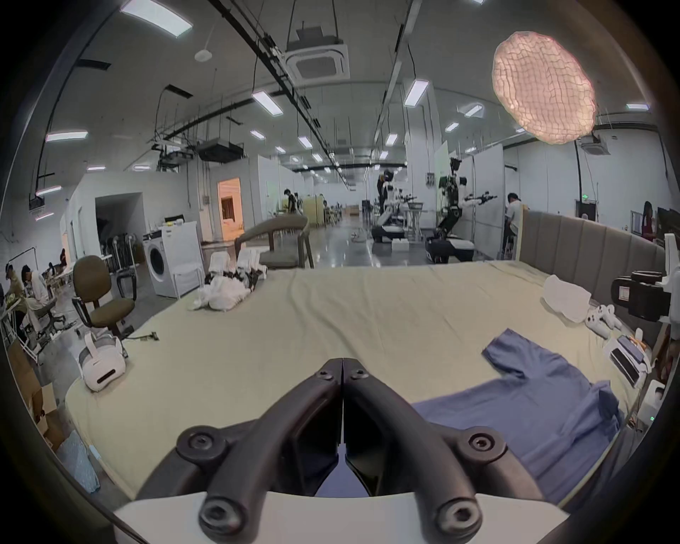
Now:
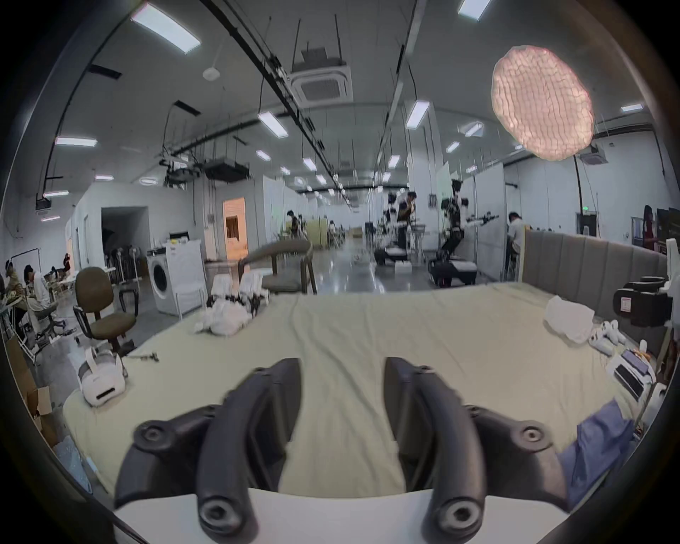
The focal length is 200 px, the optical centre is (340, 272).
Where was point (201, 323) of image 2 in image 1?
[199, 300]
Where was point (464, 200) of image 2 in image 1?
[463, 179]
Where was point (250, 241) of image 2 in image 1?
[246, 220]
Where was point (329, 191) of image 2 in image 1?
[326, 169]
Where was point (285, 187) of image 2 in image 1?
[280, 166]
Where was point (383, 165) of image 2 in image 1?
[380, 144]
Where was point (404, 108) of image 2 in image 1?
[402, 87]
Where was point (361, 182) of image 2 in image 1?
[358, 160]
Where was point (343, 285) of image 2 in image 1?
[339, 262]
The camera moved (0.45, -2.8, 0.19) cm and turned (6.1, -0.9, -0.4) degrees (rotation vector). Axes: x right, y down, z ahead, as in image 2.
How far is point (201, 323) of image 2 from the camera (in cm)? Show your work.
Same point in image 1: (199, 300)
Lens distortion: too large to triangulate
Depth by eye ≈ 68.5 cm
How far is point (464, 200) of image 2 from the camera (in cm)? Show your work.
Same point in image 1: (463, 179)
Lens distortion: too large to triangulate
Depth by eye ≈ 220.1 cm
